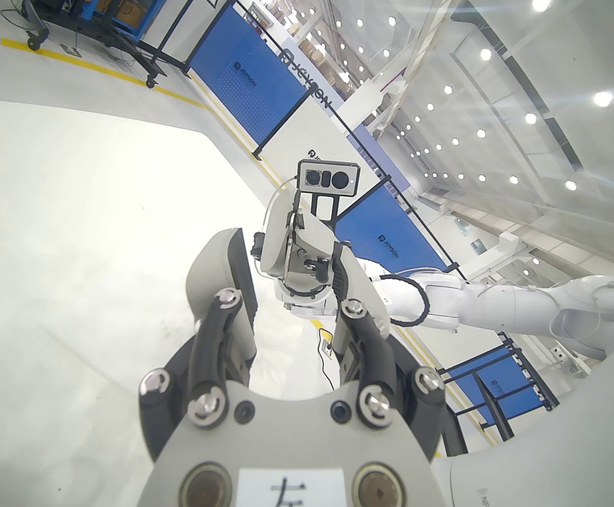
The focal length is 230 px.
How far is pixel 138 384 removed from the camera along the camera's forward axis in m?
0.234

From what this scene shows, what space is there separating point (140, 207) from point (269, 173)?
2969 millimetres

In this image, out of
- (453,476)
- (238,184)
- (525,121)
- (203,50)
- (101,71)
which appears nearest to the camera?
(453,476)

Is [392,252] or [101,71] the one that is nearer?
[101,71]

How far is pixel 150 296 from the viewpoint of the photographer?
0.972 ft

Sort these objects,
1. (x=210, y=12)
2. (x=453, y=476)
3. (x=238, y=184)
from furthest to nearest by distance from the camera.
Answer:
(x=210, y=12)
(x=238, y=184)
(x=453, y=476)

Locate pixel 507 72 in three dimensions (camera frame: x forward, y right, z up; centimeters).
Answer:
(326.7, 332.4, 288.8)

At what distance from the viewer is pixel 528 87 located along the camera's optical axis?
311.7 cm

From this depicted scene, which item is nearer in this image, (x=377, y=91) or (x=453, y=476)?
(x=453, y=476)

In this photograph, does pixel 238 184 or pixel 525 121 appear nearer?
pixel 238 184

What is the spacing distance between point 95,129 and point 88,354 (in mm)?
379

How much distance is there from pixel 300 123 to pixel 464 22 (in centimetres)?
343.6

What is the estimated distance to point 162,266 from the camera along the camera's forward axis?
1.104ft

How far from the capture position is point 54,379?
0.184m

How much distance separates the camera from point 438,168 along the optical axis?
6337mm

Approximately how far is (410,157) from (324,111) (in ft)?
15.718

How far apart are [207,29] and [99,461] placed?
3891 mm

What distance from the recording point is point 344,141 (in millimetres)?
2780

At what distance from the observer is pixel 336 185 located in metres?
0.252

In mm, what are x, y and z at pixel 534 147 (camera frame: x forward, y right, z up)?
(3814, 4295, 1940)

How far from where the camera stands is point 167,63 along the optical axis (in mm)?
2668

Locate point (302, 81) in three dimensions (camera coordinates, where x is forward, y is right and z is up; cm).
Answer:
(267.1, 5.4, 206.0)

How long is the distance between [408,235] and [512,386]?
2.892 meters
